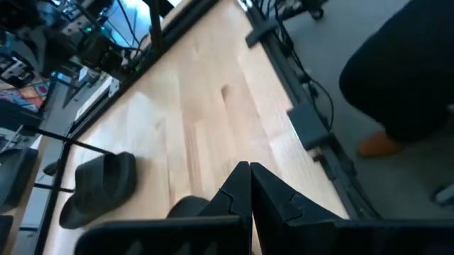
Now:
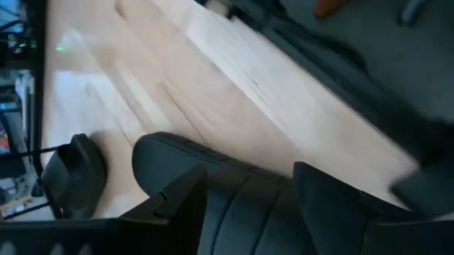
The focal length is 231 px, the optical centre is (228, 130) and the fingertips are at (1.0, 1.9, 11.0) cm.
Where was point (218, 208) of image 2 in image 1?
out of view
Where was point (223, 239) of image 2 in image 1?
out of view
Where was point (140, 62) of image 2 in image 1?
[218, 136]
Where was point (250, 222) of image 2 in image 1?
out of view
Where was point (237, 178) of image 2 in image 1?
out of view
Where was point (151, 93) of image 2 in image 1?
[214, 167]
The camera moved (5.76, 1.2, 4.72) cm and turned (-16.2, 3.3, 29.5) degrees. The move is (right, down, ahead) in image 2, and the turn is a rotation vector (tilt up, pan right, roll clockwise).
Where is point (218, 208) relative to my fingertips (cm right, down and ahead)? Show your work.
Same point in image 1: out of view, so can't triangulate
Depth by eye ≈ 15.3 cm
Right of the camera = (x - centre x) · depth / focal length = (218 - 228) · 15.3 / 231 = -0.7 cm
Down from the camera = (y - centre y) · depth / focal length = (208 - 130) · 15.3 / 231 = 5.2 cm
From the fingertips = (right, down, depth) - fingertips = (-0.7, 5.2, 15.3) - (1.0, 1.9, 11.0) = (-1.7, 3.3, 4.3) cm
Is that point where the fingertips would close? no
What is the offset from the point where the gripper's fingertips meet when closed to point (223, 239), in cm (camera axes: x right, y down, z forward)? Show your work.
Same point in image 1: out of view, so can't triangulate
Depth by eye ≈ 14.9 cm
Right of the camera = (x - centre x) · depth / focal length = (223 - 228) · 14.9 / 231 = -0.3 cm
Down from the camera = (y - centre y) · depth / focal length = (239 - 130) · 14.9 / 231 = 7.0 cm
From the fingertips = (right, down, depth) - fingertips = (-0.3, 7.0, 14.9) - (1.0, 1.9, 11.0) = (-1.3, 5.1, 3.9) cm
Is that point where the fingertips would close? no
